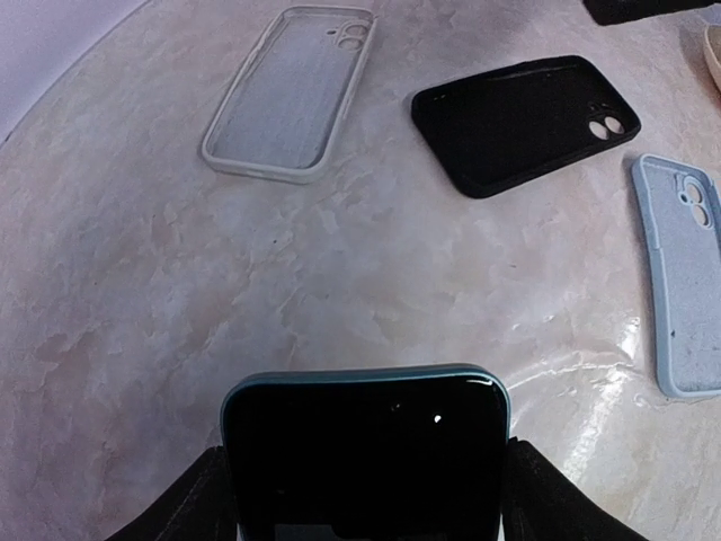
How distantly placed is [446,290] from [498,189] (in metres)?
0.063

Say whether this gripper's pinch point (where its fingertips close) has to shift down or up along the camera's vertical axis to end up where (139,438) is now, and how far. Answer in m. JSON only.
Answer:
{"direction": "down", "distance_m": 0.033}

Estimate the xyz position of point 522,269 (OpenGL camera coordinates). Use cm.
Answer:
(8.1, 0.1, -19.0)

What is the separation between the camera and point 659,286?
18.2cm

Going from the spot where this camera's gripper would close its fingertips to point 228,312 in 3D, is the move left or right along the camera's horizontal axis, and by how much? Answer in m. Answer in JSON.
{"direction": "left", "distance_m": 0.066}

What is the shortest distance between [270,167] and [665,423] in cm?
25.9

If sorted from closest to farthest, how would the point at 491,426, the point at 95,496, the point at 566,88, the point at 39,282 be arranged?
the point at 491,426 < the point at 95,496 < the point at 39,282 < the point at 566,88

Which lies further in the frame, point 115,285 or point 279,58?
point 279,58

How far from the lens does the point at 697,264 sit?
0.609ft

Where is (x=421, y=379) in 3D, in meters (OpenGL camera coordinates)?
(0.014, -0.025, -0.088)

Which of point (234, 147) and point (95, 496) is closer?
point (95, 496)

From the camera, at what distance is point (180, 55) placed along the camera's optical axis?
24.9 cm

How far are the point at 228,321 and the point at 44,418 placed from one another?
132 mm

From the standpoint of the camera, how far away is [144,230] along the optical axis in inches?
7.91

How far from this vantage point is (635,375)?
0.170 meters

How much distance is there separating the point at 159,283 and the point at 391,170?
0.137m

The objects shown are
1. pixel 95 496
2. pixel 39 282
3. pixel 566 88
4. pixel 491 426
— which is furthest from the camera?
pixel 566 88

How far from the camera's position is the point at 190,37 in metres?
0.256

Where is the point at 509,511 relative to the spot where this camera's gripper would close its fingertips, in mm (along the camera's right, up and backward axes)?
(37, -11, 9)

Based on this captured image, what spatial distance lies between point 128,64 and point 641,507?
45.2 centimetres

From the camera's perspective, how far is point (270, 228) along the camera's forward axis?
199 millimetres

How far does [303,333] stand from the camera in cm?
18.2

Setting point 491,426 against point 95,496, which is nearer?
point 491,426

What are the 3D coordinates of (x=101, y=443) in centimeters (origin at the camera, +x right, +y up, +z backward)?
(-13.5, -8.9, -16.3)

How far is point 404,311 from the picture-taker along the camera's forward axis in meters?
0.184

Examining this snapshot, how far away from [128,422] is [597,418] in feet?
0.767

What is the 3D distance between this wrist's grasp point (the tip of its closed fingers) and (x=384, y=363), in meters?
0.083
